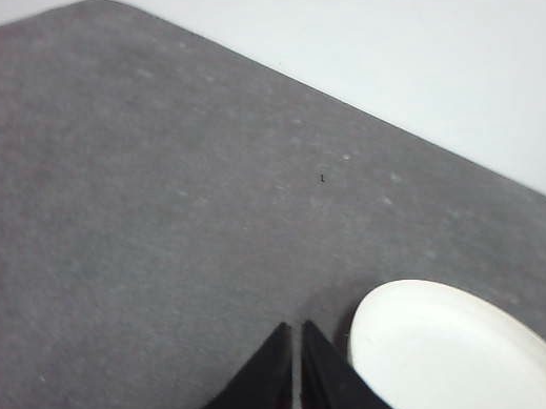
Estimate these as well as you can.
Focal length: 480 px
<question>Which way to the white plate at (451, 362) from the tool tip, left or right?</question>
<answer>Right, that's it.</answer>
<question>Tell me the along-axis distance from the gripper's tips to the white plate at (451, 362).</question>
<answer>About 173 millimetres along the axis.</answer>
